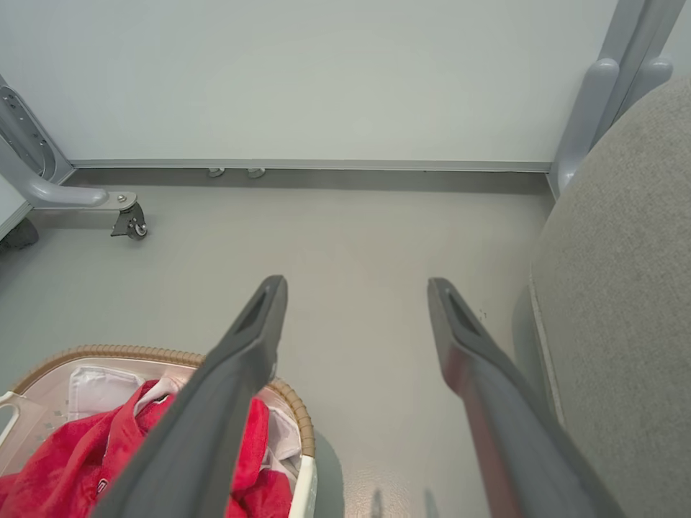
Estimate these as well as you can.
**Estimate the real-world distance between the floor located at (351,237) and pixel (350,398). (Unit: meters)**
I get 0.267 meters.

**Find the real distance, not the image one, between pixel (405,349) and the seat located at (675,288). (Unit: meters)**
I'd say 0.311 meters.

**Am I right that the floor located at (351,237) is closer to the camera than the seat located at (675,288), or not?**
no

